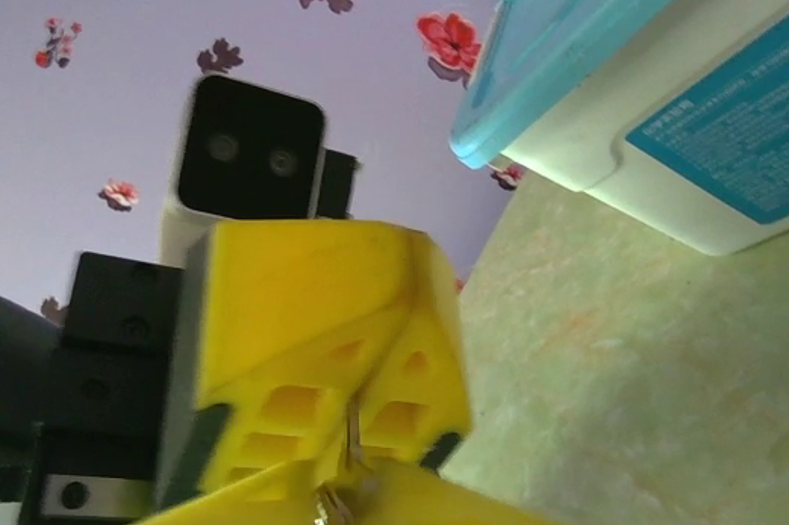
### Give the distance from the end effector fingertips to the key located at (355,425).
1.0cm

